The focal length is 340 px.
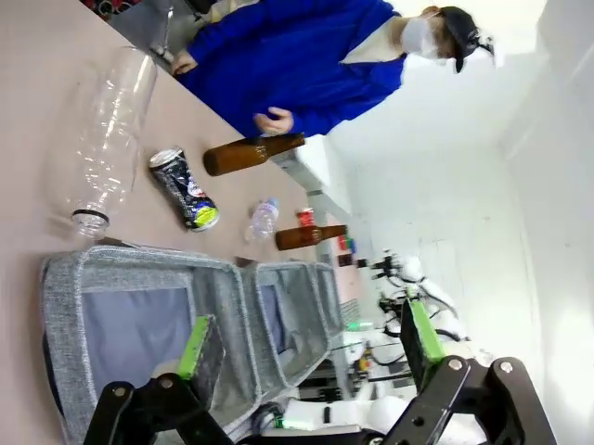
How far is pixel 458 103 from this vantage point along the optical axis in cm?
244.3

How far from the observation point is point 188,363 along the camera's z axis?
105 millimetres

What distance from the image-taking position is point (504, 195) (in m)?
2.734

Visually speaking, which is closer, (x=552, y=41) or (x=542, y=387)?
(x=552, y=41)

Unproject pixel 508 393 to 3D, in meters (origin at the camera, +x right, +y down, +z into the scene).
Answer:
(0.060, 0.047, 0.074)

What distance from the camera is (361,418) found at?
87.2cm

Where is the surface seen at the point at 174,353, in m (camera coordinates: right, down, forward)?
(-0.167, 0.172, 0.417)

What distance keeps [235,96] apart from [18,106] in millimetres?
778

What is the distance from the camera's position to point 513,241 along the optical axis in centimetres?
263.0

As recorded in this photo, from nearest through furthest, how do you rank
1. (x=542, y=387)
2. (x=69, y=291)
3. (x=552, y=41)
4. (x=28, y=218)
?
(x=69, y=291) → (x=28, y=218) → (x=552, y=41) → (x=542, y=387)

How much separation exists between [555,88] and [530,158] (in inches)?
28.62

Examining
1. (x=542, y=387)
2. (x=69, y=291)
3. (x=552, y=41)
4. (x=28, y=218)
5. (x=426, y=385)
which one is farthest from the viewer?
(x=542, y=387)

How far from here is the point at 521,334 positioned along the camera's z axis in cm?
247.2

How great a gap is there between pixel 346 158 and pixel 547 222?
1.988 metres

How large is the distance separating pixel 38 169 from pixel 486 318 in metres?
3.232

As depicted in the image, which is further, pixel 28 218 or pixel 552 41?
pixel 552 41

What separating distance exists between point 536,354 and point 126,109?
3.389 metres

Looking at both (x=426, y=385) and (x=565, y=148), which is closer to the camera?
(x=426, y=385)

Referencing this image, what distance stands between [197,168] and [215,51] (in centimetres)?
55.4

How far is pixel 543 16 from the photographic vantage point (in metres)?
1.506

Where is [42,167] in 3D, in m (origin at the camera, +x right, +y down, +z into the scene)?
(-0.262, -0.062, 0.272)

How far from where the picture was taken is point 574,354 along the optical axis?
68.79 inches

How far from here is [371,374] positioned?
2.306 metres
